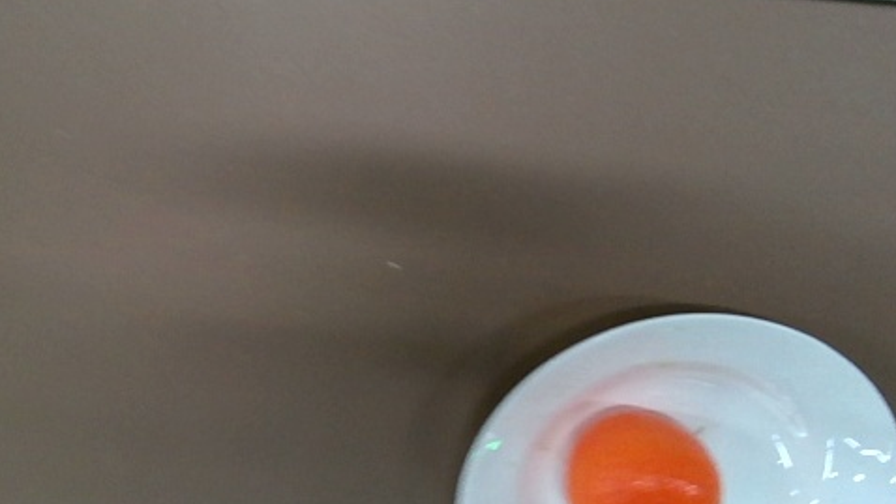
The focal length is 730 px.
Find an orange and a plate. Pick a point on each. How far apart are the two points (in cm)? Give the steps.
Orange: pixel (642, 478), depth ≈ 34.8 cm
Plate: pixel (797, 429), depth ≈ 37.2 cm
Difference across the image ≈ 9.2 cm
Depth difference = 37.2 - 34.8 = 2.4 cm
Straight-line distance = √(difference across the image² + depth difference²) = √(9.2² + 2.4²) = 9.5 cm
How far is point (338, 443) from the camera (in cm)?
40.1
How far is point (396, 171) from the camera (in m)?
0.35
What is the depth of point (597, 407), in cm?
38.3
